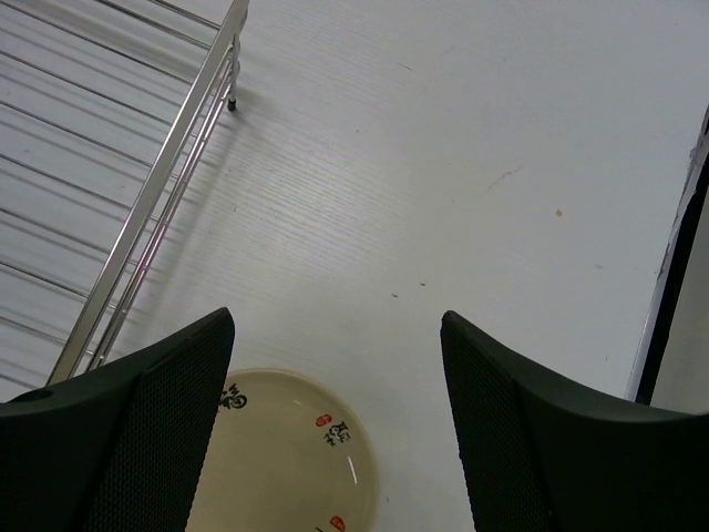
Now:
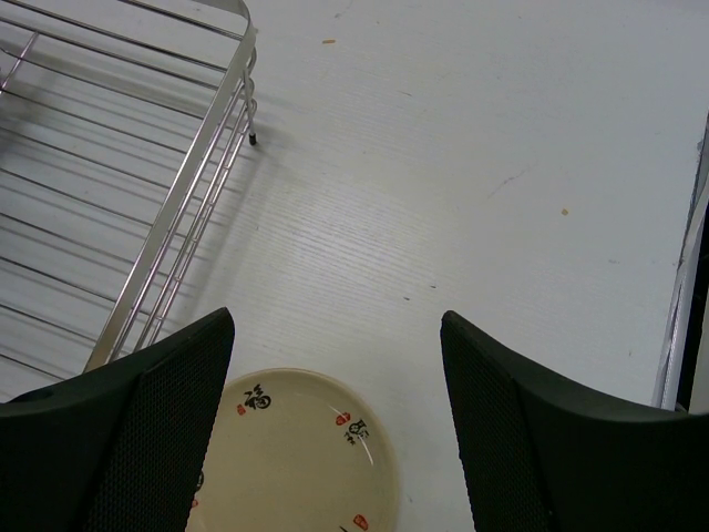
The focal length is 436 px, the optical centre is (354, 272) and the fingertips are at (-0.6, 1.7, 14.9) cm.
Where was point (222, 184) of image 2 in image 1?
[197, 156]
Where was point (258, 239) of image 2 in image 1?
[235, 222]
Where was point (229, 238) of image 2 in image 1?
[202, 218]
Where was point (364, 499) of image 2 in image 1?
[342, 501]
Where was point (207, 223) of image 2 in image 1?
[180, 200]
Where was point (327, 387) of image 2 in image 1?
[308, 388]
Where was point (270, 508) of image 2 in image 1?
[244, 509]
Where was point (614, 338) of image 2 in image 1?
[592, 343]
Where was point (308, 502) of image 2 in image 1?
[284, 504]
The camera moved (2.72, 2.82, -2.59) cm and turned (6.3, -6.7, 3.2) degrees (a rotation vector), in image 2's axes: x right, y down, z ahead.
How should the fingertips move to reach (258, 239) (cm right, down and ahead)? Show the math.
Match in image 1: (235, 222)
Lens distortion: small
With the camera's turn undone = (235, 222) rotated by (-6.3, 6.7, -3.2) degrees = (288, 276)
Disparity in y = 276 - 239 = 37 px
Pixels from centre = 276 - 272 = 4 px
Depth = (focal length * move down - pixels from centre * move ahead) / disparity = (436 * 2.82 - 4 * (-2.59)) / 37 = (1229.52 - (-10.36)) / 37 = 1239.88 / 37 = 33.5 cm
Right of the camera = (x - centre x) * depth / focal length = (258 - 354) * 33.5 / 436 = -7.4 cm
Down from the camera = (y - centre y) * depth / focal length = (239 - 272) * 33.5 / 436 = -2.5 cm
Offset = (right, down, depth) - fingertips = (-7.4, -2.5, 33.5) - (-0.6, 1.7, 14.9) = (-6.8, -4.2, 18.6) cm
Would closing now pinch that exact spot? no
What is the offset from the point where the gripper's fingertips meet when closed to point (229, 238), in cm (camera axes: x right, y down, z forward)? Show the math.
Match in image 1: (202, 218)
Lens distortion: small
With the camera's turn undone = (202, 218) rotated by (-6.3, 6.7, -3.2) degrees = (257, 274)
Disparity in y = 274 - 238 = 36 px
Pixels from centre = 274 - 272 = 2 px
Depth = (focal length * move down - pixels from centre * move ahead) / disparity = (436 * 2.82 - 2 * (-2.59)) / 36 = (1229.52 - (-5.18)) / 36 = 1234.7 / 36 = 34.3 cm
Right of the camera = (x - centre x) * depth / focal length = (229 - 354) * 34.3 / 436 = -9.8 cm
Down from the camera = (y - centre y) * depth / focal length = (238 - 272) * 34.3 / 436 = -2.7 cm
Offset = (right, down, depth) - fingertips = (-9.8, -2.7, 34.3) - (-0.6, 1.7, 14.9) = (-9.2, -4.4, 19.4) cm
Would closing now pinch that exact spot? no
